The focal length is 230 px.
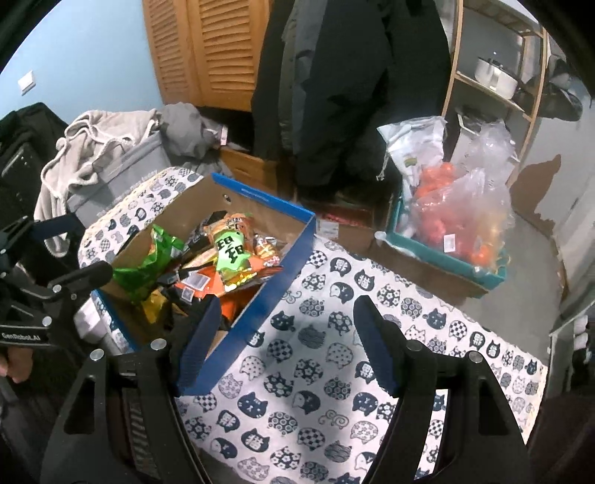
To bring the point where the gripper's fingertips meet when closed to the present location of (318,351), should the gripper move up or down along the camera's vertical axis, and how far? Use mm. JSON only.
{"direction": "down", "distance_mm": 125}

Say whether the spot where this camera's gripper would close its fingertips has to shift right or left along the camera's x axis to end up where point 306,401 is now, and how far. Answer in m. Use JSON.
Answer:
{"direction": "right", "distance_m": 0.025}

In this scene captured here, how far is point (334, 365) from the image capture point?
29.8cm

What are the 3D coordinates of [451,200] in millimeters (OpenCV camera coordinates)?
(322, -81, 365)

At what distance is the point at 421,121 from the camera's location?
440 mm

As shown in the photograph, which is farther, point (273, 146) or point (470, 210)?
point (273, 146)

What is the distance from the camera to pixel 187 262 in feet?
1.147

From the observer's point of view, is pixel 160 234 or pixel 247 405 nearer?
pixel 247 405

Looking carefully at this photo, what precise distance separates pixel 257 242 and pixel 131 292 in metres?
0.232

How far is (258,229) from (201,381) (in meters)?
0.301

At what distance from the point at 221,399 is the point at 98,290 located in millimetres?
251

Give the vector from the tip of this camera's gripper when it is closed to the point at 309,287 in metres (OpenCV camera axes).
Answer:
(0.034, 0.041, 0.250)

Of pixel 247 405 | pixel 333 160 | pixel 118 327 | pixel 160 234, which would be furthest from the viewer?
pixel 333 160

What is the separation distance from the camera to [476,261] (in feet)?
1.294

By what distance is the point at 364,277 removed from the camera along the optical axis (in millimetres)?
375

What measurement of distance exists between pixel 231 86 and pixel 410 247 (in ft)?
2.529

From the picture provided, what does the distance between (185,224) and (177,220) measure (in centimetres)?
2.5

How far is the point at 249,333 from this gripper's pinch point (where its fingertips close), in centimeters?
20.8

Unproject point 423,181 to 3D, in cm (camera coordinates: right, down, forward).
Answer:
(33.2, -14.7, 48.0)

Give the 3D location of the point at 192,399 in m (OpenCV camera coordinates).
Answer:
(-0.144, 0.239, 0.264)

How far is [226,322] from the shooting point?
0.236 metres

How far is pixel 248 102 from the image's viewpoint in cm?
69.2

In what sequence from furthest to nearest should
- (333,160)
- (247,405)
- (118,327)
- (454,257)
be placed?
1. (333,160)
2. (454,257)
3. (247,405)
4. (118,327)

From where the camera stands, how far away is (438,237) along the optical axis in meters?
0.418

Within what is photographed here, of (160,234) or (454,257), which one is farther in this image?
(454,257)

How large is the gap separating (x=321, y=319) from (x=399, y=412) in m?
0.296

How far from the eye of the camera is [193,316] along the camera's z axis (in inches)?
3.61
